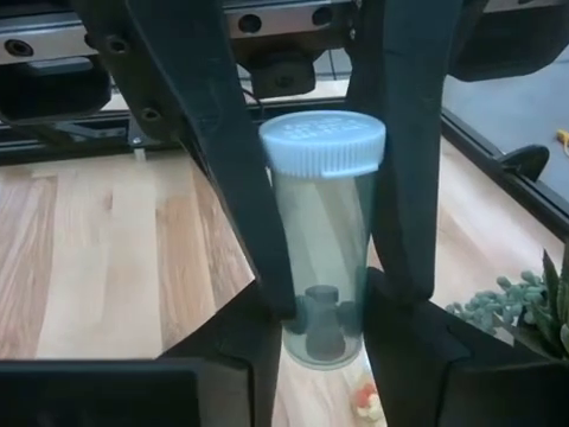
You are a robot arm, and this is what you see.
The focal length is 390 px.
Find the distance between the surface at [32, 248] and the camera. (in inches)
The surface at [32, 248] sits about 13.8in away.
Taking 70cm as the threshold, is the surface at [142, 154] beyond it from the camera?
no
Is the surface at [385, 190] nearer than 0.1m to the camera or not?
yes
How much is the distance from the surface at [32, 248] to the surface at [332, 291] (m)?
Around 0.356m, point to point.
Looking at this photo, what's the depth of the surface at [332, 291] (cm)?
It's 9.0cm away.
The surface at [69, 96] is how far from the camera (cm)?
Around 12.3cm.
